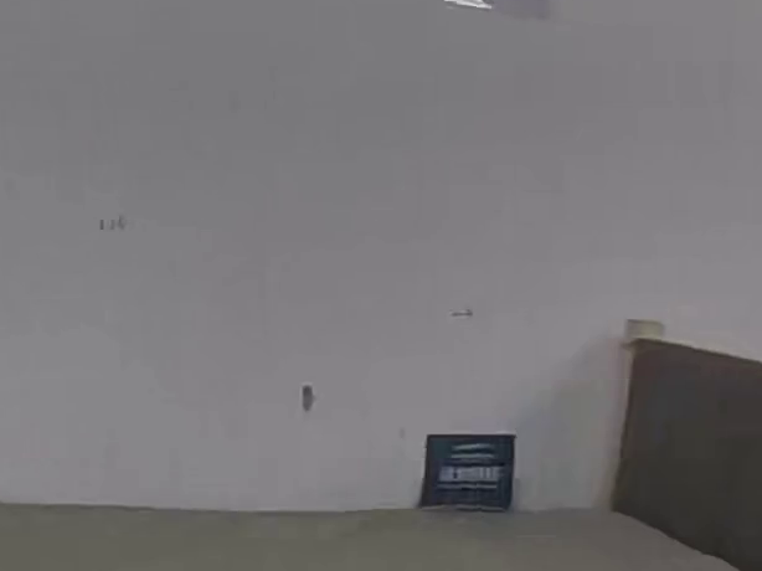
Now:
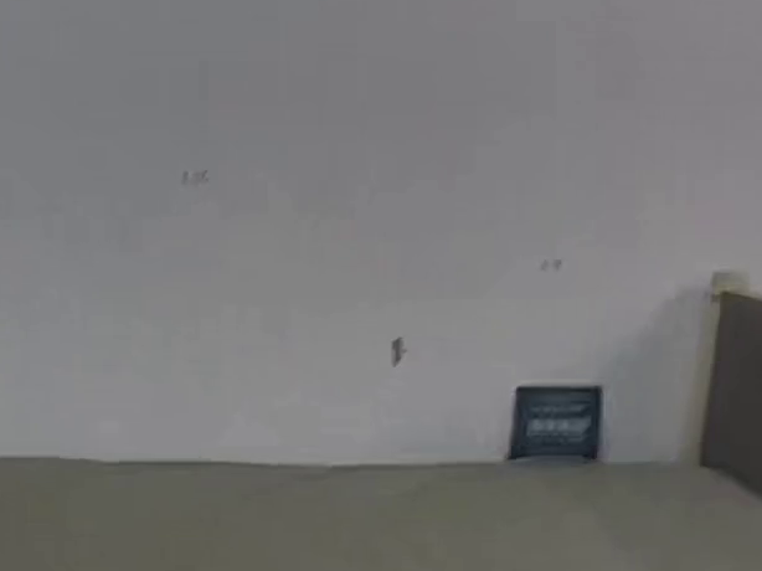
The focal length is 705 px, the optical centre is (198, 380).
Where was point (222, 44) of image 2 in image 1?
[143, 93]
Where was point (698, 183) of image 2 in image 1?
[614, 233]
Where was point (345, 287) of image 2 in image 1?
[257, 334]
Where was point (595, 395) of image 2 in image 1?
[507, 443]
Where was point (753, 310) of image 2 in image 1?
[670, 356]
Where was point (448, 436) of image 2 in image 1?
[359, 483]
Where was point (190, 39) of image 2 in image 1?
[112, 87]
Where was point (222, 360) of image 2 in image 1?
[134, 404]
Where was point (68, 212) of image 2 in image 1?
out of view
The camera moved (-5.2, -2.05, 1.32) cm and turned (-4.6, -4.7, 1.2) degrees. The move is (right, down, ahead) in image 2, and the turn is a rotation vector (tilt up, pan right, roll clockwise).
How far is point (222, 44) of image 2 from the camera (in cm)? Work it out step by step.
Same point in image 1: (143, 93)
Lens distortion: too large to triangulate
Depth ≈ 105.1 cm
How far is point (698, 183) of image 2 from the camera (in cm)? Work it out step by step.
Same point in image 1: (614, 233)
Lens distortion: too large to triangulate
Depth ≈ 103.2 cm
